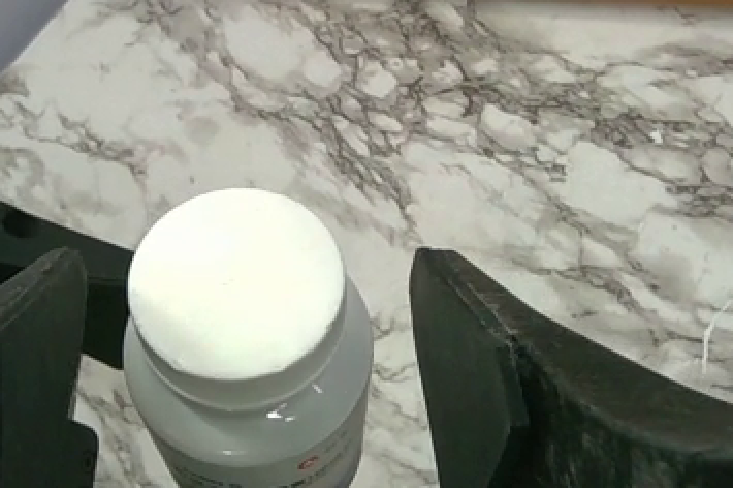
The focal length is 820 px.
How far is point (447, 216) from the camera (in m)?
0.474
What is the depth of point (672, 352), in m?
0.400
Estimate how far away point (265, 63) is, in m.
0.576
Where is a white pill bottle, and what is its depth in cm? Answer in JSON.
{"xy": [250, 327], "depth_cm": 13.7}
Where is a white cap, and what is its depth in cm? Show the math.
Location: (236, 276)
Edges: (236, 189), (236, 408)
Span in the image = 408 − 189 = 219 px
True span ≈ 3.9 cm
Depth = focal length × true span / span in the image = 820 × 3.9 / 219 = 14.6 cm
